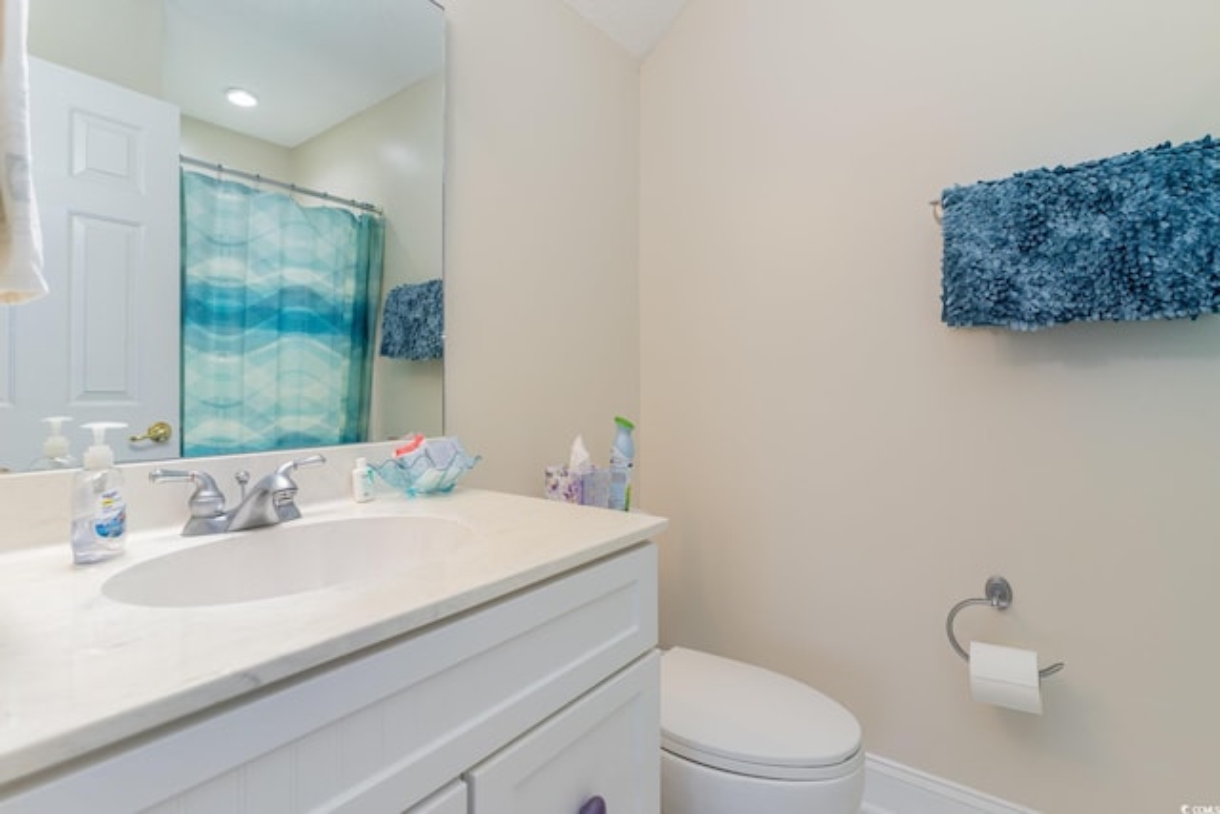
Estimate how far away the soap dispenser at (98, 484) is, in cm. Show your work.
Endpoints: (97, 422), (97, 563)
Real size ≈ 17.8 cm
Size in pixels = 563 − 422 = 141 px
Focal length ≈ 560 px
Distance = focal length × real size ÷ size in pixels = 560 × 17.8 ÷ 141 = 70.7 cm
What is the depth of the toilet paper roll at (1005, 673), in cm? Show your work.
Endpoints: (969, 678), (1040, 678)
Real size ≈ 14.5 cm
Size in pixels = 1040 − 969 = 71 px
Distance = focal length × real size ÷ size in pixels = 560 × 14.5 ÷ 71 = 114.4 cm
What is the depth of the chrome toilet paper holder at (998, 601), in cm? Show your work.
Endpoints: (988, 577), (1054, 675)
Real size ≈ 26.5 cm
Size in pixels = √((1054 − 988)² + (675 − 577)²) = 118 px
Distance = focal length × real size ÷ size in pixels = 560 × 26.5 ÷ 118 = 125.8 cm
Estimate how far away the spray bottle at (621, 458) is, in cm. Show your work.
Endpoints: (625, 417), (619, 508)
Real size ≈ 23.8 cm
Size in pixels = √((625 − 619)² + (508 − 417)²) = 91 px
Distance = focal length × real size ÷ size in pixels = 560 × 23.8 ÷ 91 = 146.5 cm
